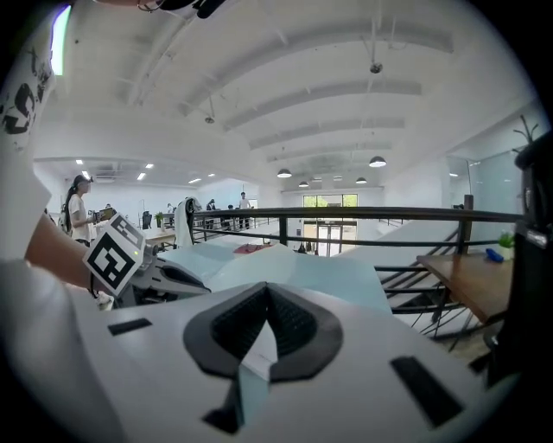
Which object has the greater depth, the spot at (x=303, y=264) or the spot at (x=212, y=104)? Answer in a sentence.
The spot at (x=212, y=104), it's more distant.

the spot at (x=180, y=254) or the spot at (x=324, y=134) nearer to camera
Tell me briefly.
The spot at (x=180, y=254), it seems.

2 metres — is the spot at (x=210, y=153) closer than that to the camera?
No

